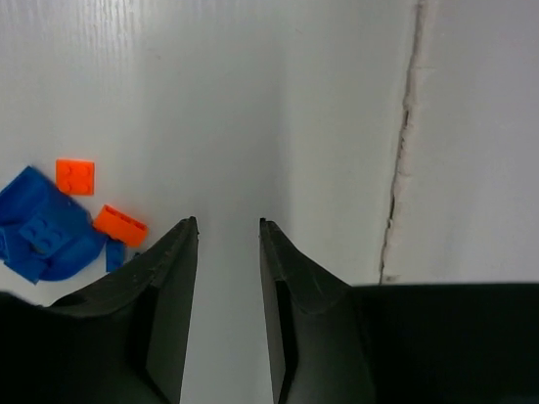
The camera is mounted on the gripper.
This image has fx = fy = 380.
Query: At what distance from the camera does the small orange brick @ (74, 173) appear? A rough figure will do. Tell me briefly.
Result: Looking through the camera, the small orange brick @ (74, 173) is about 17 centimeters away.
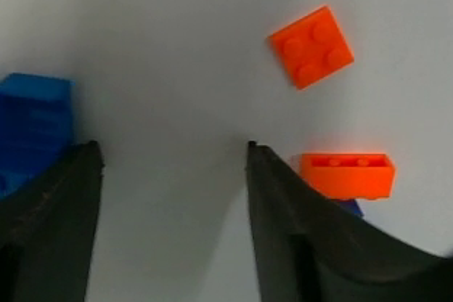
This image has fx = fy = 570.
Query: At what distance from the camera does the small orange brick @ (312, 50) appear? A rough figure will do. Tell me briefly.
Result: Looking through the camera, the small orange brick @ (312, 50) is about 14 centimeters away.
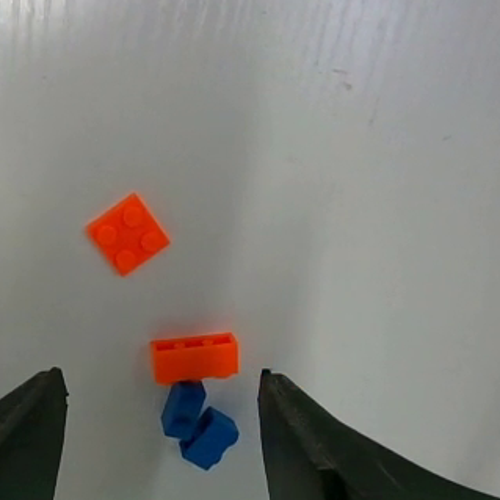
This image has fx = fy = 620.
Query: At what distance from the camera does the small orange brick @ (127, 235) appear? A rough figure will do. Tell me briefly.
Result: Looking through the camera, the small orange brick @ (127, 235) is about 16 centimeters away.
